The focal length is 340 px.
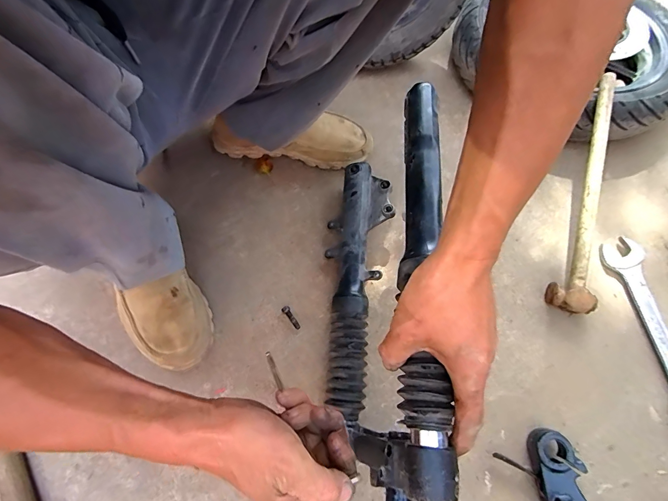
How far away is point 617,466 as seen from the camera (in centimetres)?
42.6

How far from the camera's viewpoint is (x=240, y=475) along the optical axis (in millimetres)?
234

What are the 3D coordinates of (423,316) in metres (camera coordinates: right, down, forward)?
(0.066, 0.049, 0.257)

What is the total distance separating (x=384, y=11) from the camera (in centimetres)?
32.4

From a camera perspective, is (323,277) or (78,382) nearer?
(78,382)

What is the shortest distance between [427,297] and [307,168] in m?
0.422

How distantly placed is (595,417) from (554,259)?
8.84 inches

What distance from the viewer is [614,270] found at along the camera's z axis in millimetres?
530

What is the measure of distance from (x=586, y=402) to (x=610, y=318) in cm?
13.4

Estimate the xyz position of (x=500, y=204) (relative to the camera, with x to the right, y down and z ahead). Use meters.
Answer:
(0.112, -0.031, 0.231)

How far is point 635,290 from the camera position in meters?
0.511

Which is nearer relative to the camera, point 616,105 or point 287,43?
point 287,43

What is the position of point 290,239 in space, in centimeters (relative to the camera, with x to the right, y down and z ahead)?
(-7.1, -1.8, 55.9)

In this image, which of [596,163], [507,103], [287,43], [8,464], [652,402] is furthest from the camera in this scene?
[596,163]

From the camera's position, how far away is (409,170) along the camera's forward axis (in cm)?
37.7

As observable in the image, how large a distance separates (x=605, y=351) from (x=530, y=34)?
461mm

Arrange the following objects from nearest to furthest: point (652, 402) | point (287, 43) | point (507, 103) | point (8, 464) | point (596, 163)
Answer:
point (507, 103), point (287, 43), point (8, 464), point (652, 402), point (596, 163)

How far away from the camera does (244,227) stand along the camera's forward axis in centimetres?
57.1

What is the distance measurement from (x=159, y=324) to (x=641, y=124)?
83.1cm

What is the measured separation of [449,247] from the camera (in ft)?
0.818

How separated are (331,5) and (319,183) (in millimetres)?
335

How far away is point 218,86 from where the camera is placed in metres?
0.369

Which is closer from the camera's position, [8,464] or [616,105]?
[8,464]
